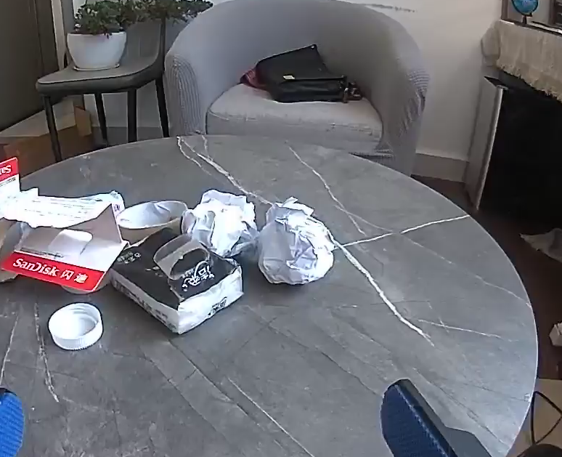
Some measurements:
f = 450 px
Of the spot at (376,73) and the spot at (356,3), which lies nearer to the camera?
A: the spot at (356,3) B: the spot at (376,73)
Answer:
B
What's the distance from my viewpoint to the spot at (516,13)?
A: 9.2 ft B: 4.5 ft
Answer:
B
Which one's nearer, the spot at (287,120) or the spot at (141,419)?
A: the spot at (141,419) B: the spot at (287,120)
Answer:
A
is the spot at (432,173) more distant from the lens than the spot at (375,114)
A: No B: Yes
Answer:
B
